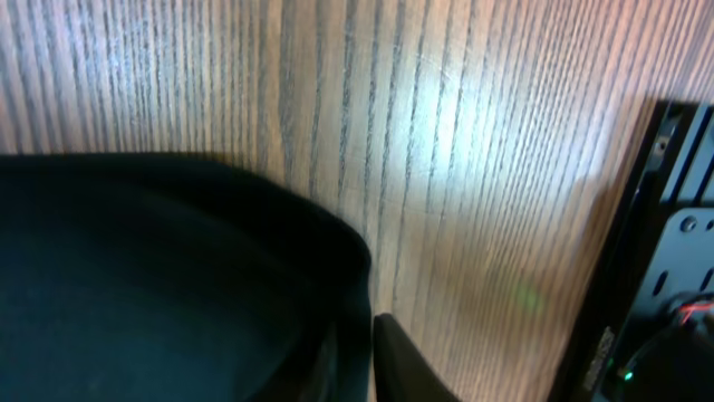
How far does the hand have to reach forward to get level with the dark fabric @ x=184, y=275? about 4.5 centimeters
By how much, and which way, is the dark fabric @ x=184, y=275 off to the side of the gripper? left: 6.7 centimeters
